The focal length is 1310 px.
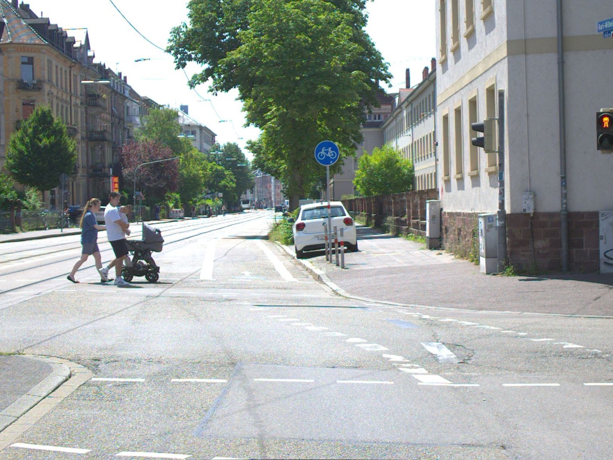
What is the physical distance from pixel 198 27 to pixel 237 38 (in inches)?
98.2

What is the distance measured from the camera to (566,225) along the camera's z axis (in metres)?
23.0

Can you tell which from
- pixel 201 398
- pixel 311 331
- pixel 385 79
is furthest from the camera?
pixel 385 79

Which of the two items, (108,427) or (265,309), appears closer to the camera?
(108,427)

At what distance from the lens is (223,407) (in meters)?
9.92

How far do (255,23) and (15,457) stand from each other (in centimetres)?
5380

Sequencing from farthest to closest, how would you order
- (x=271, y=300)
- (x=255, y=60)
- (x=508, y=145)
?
(x=255, y=60) > (x=508, y=145) > (x=271, y=300)

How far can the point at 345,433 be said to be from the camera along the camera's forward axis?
8.86 meters

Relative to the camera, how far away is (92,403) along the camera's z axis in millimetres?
10009

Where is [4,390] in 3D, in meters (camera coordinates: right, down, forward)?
(-2.41, 1.27, 10.47)

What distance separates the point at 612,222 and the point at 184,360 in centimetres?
1182

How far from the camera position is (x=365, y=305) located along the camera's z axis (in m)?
20.2

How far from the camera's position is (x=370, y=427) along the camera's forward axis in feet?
29.8

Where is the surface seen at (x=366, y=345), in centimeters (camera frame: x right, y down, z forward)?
(64, 120, 1386)

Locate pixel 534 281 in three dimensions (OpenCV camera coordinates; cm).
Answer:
(385, 87, 2219)

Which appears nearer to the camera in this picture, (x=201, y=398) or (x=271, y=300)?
(x=201, y=398)

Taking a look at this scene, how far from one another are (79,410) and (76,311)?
8.67 m

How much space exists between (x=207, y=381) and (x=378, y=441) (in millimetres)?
2890

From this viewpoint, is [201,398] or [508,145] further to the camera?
[508,145]

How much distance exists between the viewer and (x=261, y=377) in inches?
456

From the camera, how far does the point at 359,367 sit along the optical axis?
40.4 feet

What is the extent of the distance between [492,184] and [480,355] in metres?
14.2

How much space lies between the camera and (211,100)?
5447 centimetres
